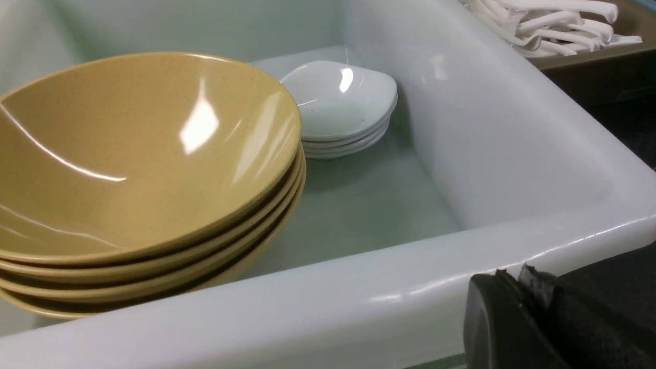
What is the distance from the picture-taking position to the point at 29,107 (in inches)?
13.55

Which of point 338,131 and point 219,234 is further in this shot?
point 338,131

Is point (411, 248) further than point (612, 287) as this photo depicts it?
No

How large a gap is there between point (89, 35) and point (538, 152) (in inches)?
20.64

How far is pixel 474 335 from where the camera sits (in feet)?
0.351

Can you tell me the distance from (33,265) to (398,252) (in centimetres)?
17.9

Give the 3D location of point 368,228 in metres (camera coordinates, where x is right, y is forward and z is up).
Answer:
(0.035, 0.399, -0.038)

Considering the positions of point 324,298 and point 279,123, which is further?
point 279,123

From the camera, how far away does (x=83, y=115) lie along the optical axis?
36.9cm

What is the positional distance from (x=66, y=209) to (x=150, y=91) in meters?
0.112

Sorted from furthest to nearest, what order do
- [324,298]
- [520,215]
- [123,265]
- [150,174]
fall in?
[150,174] > [520,215] > [123,265] > [324,298]

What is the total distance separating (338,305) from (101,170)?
0.898 feet

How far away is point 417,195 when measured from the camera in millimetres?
426

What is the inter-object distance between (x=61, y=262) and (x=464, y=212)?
0.284 metres

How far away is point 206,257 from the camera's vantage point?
25.7cm

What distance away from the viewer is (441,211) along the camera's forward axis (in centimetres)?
40.9

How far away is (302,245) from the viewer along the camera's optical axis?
390 mm

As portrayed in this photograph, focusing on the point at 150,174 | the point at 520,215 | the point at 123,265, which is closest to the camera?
the point at 123,265

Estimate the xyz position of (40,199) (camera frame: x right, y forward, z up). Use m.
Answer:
(-0.206, 0.340, -0.010)

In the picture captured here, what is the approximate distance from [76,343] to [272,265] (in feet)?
0.666

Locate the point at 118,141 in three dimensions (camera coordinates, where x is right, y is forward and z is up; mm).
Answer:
(-169, 383, 35)

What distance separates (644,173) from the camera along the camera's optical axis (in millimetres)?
221

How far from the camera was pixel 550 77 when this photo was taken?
409mm
